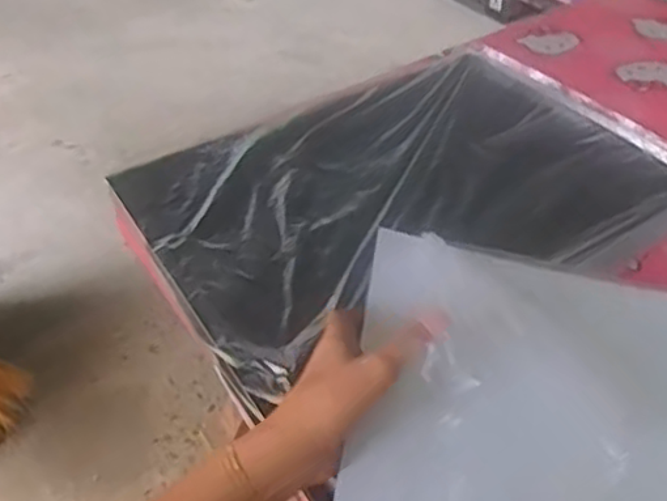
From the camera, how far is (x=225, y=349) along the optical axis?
634 mm

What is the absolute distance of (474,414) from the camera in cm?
48.2

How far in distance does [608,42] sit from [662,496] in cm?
74.2

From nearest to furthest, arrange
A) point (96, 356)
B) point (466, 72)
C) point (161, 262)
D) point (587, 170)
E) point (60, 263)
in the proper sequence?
point (161, 262) → point (587, 170) → point (466, 72) → point (96, 356) → point (60, 263)

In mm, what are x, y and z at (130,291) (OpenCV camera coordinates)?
(-518, 103, 1933)

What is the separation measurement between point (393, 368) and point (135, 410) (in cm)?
141.8

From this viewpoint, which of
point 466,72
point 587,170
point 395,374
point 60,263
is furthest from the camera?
point 60,263

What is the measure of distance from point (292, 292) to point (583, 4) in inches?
29.62

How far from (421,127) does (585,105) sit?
0.661 ft

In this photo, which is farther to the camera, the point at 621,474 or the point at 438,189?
the point at 438,189

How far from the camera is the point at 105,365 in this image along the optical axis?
1830 mm

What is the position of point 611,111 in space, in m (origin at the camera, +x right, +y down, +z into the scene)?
(0.324, -0.162, 0.908)

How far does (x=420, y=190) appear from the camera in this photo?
2.621 ft

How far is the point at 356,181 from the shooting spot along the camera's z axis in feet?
2.672

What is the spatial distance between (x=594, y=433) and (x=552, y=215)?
29.4 cm

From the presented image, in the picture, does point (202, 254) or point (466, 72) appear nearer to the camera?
point (202, 254)

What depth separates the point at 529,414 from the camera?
498 mm

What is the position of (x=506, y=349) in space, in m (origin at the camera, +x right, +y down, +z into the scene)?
(0.115, 0.066, 0.523)

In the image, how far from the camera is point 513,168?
32.02 inches

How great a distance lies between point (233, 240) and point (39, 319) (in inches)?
54.07

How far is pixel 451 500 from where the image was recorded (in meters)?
0.452

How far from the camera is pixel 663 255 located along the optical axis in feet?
2.373

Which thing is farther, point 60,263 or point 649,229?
point 60,263
